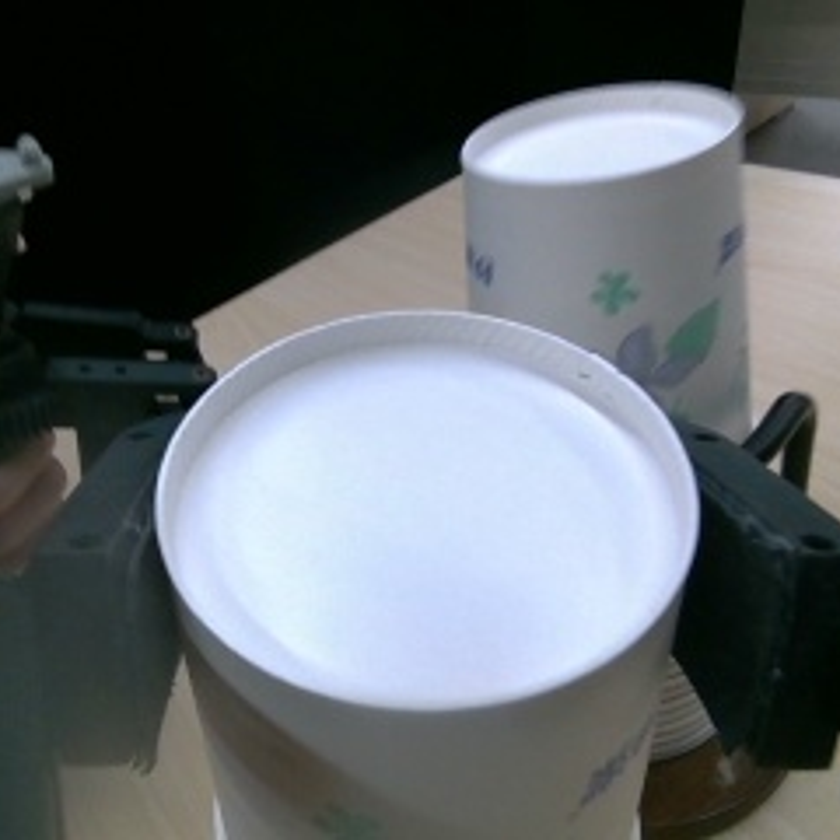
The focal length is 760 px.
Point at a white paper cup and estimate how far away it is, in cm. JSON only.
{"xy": [425, 491], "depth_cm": 8.1}
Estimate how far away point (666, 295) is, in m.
0.144
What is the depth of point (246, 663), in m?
0.067
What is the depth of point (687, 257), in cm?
14.2
